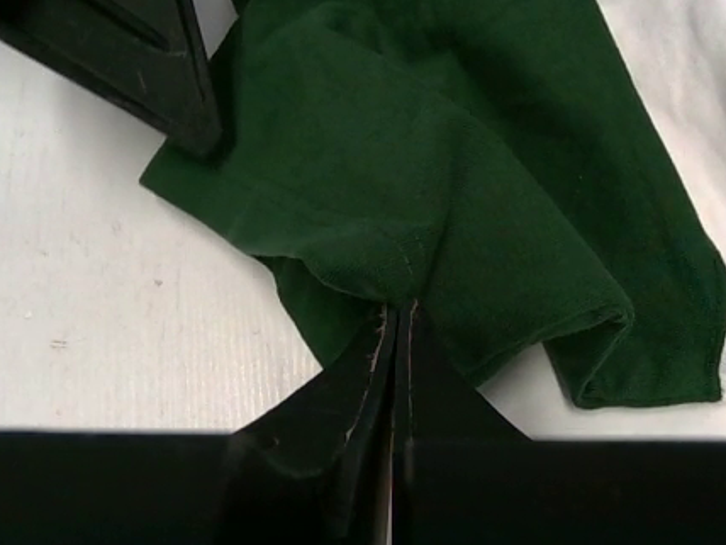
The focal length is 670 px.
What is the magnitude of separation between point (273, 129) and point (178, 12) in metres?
0.046

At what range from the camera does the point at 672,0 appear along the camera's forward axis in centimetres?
22.7

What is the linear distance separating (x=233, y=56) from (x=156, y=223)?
0.240 feet

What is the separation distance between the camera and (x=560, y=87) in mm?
209

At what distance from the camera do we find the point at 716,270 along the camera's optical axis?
0.612ft

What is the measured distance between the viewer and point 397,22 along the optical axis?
237 mm

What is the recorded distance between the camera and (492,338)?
0.183 meters

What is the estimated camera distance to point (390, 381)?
0.346 feet

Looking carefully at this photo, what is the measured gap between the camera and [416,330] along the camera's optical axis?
0.126 metres

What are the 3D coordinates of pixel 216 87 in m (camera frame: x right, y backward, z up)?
(-0.052, -0.240, 0.066)

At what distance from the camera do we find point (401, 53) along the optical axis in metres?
0.234

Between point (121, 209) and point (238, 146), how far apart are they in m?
0.071

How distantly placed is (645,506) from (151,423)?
238 millimetres

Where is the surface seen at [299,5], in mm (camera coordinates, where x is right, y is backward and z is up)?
(-23, -239, 96)

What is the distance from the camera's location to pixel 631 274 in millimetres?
196

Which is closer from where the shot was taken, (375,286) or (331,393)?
(331,393)

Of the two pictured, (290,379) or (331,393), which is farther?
(290,379)

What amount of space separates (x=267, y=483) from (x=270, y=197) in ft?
0.609

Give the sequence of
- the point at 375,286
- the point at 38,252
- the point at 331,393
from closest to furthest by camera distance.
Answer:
1. the point at 331,393
2. the point at 375,286
3. the point at 38,252

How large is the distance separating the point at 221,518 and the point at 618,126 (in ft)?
0.652

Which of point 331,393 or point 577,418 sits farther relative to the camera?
point 577,418

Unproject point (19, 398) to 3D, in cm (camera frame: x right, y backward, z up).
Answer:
(-12.9, -26.6, -4.7)

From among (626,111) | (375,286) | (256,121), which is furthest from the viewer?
(256,121)
